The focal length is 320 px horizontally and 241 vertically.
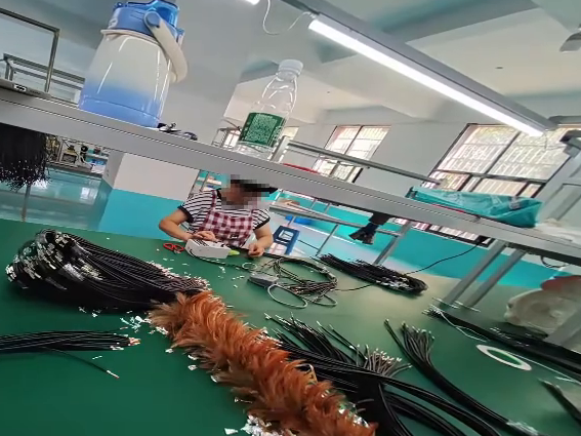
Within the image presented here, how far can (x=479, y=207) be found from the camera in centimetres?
113.6

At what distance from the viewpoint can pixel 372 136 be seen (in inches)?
368.73

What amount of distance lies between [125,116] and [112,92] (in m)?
0.041

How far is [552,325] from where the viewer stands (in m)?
1.893

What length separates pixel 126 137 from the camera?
1.215ft

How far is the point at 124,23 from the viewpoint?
38.1cm

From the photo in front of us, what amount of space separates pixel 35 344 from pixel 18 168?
64.67 inches

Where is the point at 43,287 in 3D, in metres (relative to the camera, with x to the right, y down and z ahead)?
(-0.467, 0.176, 0.500)

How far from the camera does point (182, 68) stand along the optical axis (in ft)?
1.476

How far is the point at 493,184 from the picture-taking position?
7.546 m

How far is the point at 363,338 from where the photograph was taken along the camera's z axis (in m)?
0.958

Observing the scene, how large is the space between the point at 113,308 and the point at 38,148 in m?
1.575

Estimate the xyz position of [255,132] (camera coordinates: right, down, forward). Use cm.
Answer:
(-5.4, -16.8, 51.5)

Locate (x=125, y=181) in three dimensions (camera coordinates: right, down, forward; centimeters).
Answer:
(-96.4, -31.4, 179.5)

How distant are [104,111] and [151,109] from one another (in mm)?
67

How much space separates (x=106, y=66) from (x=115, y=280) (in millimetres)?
440

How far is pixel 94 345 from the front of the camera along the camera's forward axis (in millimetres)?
434
